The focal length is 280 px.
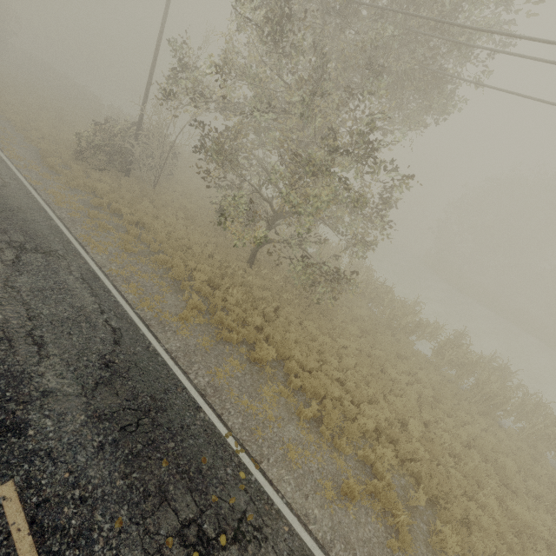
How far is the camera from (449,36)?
8.52 m

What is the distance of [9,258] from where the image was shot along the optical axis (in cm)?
851

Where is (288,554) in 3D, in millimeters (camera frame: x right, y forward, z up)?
(207, 5309, -5284)

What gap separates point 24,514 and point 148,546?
196 cm

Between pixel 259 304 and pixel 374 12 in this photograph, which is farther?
pixel 259 304

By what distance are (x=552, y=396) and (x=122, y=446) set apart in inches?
1065

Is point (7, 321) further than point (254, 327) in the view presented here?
No

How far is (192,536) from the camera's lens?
193 inches

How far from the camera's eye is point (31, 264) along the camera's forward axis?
870 cm

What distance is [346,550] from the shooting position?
5.91 metres

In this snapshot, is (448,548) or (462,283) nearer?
(448,548)

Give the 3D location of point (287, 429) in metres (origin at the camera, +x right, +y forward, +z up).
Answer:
(0.28, 7.82, -4.26)

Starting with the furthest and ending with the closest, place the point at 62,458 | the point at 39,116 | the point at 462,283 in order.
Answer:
the point at 462,283 → the point at 39,116 → the point at 62,458

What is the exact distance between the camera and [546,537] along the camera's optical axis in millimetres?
8078

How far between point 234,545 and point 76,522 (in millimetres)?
2674

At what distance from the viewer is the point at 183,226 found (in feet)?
54.3

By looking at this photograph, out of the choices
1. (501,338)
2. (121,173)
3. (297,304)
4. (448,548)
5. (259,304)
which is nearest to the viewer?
(448,548)

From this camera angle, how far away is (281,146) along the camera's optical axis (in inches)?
394

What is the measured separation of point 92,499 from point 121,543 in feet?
2.84
